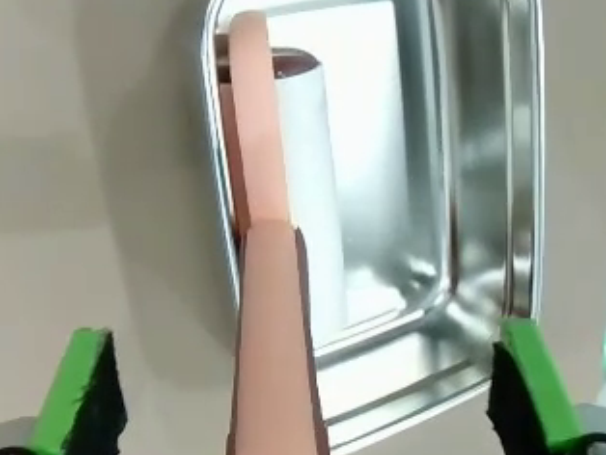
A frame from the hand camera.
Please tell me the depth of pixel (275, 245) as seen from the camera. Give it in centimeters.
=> 18.2
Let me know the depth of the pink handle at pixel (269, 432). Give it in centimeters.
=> 12.0
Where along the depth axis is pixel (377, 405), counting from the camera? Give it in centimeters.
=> 27.6
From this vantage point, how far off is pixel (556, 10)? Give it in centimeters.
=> 31.1
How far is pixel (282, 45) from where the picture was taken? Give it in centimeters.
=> 25.7
